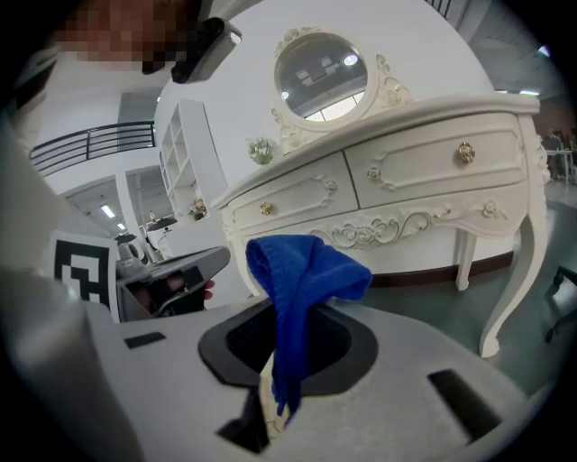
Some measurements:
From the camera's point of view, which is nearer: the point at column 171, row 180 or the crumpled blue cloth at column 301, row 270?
Of the point at column 171, row 180 and the crumpled blue cloth at column 301, row 270, the one in front from the camera's view is the crumpled blue cloth at column 301, row 270.
